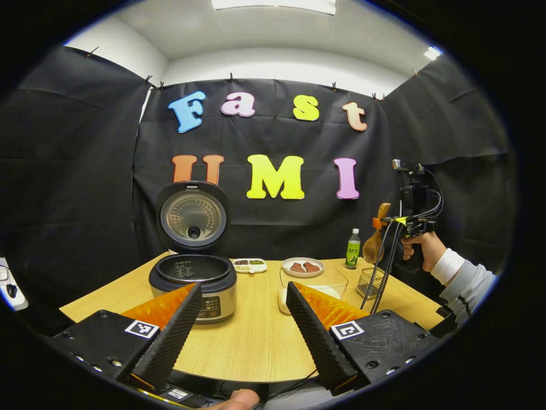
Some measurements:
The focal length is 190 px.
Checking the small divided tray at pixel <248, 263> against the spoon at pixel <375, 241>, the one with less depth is the spoon.
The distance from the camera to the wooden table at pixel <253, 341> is 11.5 inches.
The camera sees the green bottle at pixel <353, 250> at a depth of 30.3 inches.
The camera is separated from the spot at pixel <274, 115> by 41.0 inches.
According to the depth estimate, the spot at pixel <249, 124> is 40.5 inches from the camera.
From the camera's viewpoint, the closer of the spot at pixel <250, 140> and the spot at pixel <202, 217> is the spot at pixel <202, 217>.
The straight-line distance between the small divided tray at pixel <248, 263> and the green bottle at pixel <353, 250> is 19.7 inches.
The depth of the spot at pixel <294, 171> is 42.6 inches.
